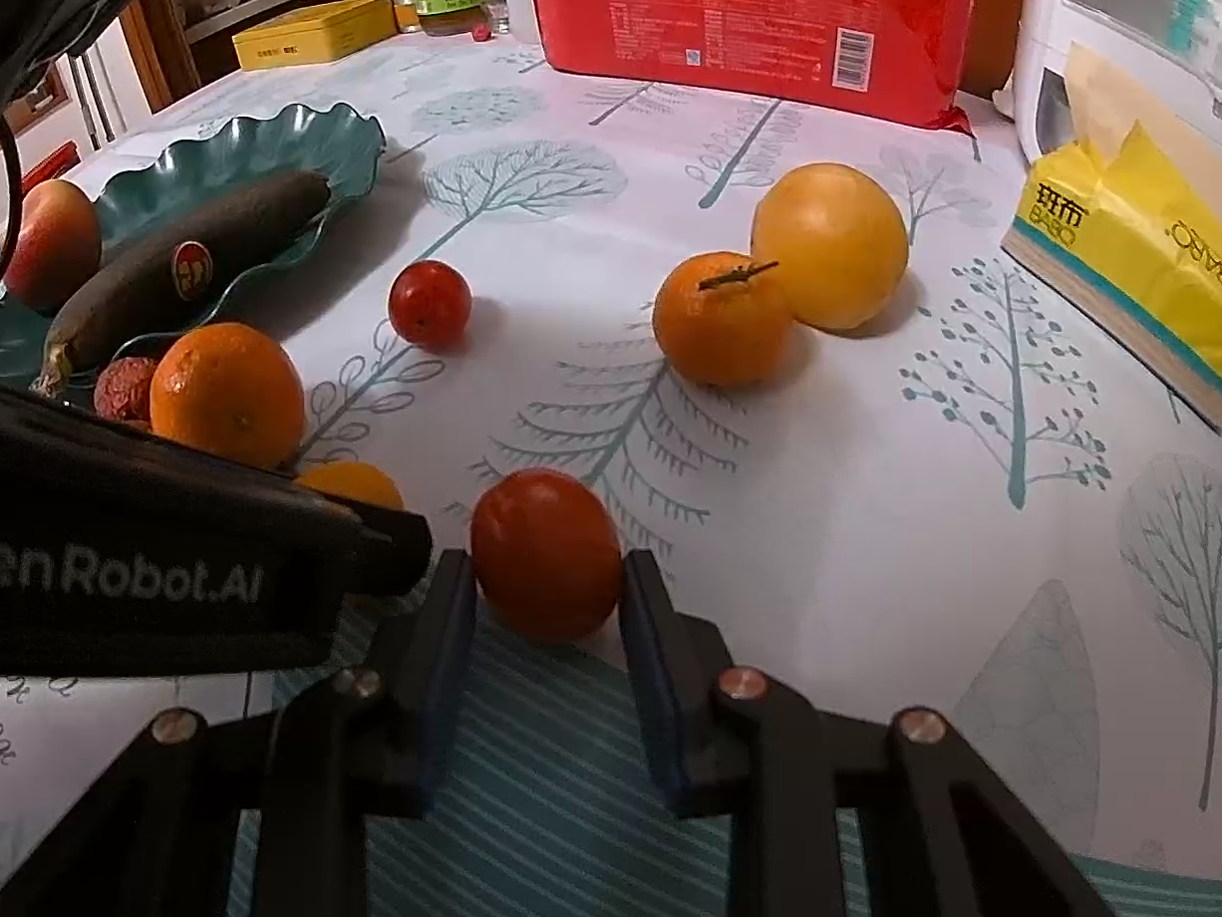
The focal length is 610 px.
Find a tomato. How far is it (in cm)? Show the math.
Location: (545, 552)
Opposite edges: (528, 470), (564, 641)
Size in the image = sqrt((564 - 528)^2 + (641 - 470)^2) = 175 px
Actual size ≈ 3.5 cm
Distance from the camera = focal length * actual size / size in the image = 610 * 3.5 / 175 = 12.2 cm
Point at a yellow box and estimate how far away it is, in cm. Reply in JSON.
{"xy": [313, 35], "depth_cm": 49.5}
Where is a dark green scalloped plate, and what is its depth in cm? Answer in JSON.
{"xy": [335, 144], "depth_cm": 29.3}
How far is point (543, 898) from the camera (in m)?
0.091
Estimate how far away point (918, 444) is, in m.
0.152
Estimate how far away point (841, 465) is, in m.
0.151
